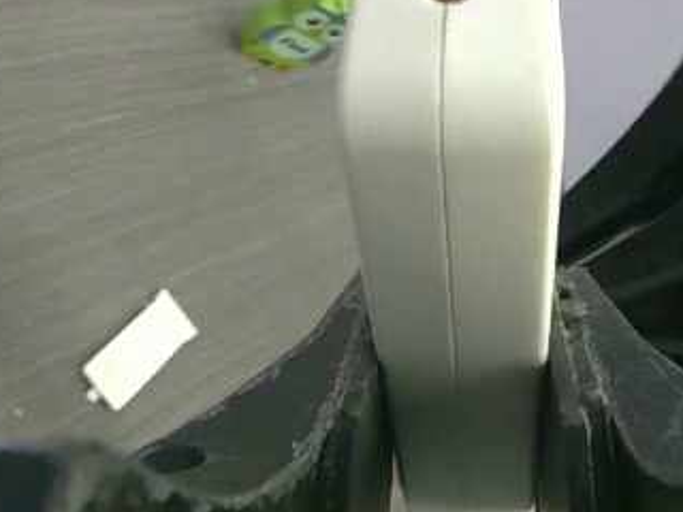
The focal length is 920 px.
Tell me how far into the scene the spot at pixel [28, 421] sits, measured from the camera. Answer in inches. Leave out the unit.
15.3

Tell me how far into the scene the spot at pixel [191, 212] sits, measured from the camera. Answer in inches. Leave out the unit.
19.2

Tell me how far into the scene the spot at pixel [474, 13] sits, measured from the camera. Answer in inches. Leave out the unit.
3.3

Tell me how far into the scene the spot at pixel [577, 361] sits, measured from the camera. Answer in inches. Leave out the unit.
3.8

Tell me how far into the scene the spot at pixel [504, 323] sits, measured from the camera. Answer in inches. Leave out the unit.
4.0

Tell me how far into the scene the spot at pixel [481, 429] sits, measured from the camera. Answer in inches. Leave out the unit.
4.7

